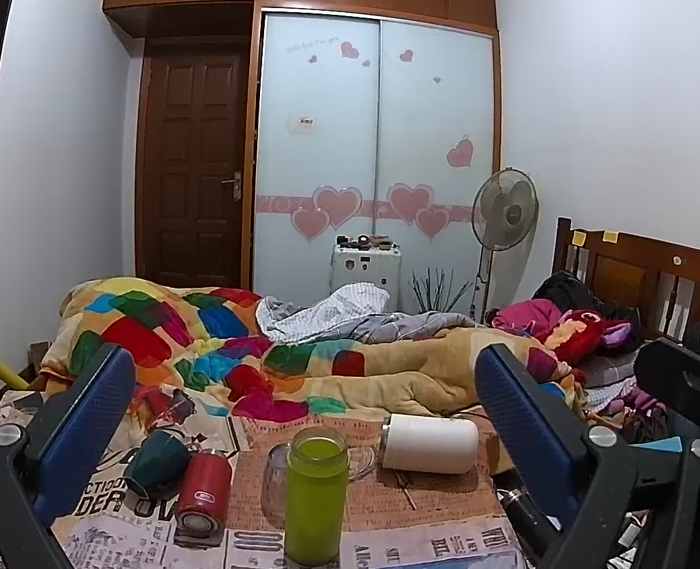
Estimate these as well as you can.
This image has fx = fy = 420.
i need the depth for the surface at (358,15) 2.05 m
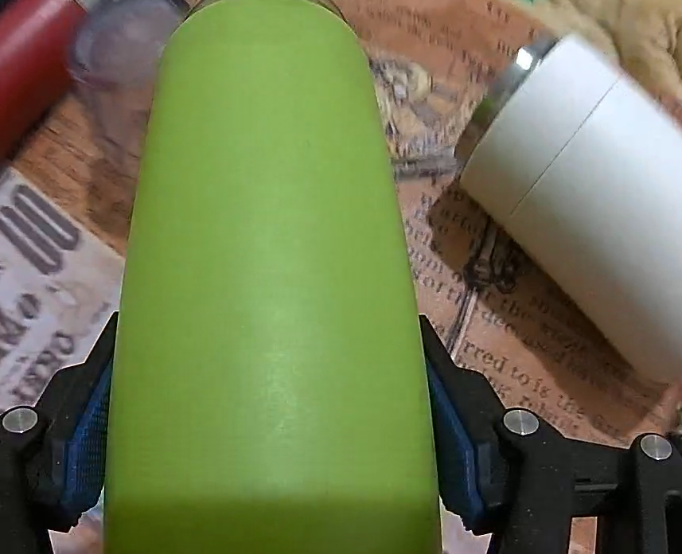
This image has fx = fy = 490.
i need the depth for the surface at (295,392) 0.08 m
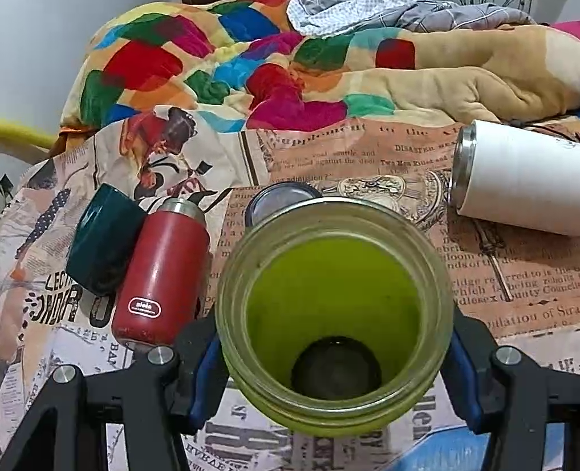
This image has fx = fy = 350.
i need the depth for the surface at (559,242) 0.25 m
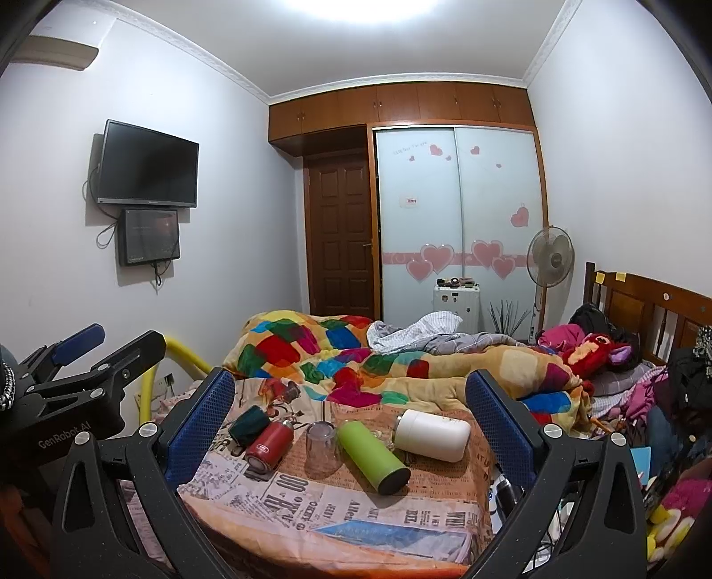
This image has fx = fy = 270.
i need the depth for the surface at (398,348) 1.10 m
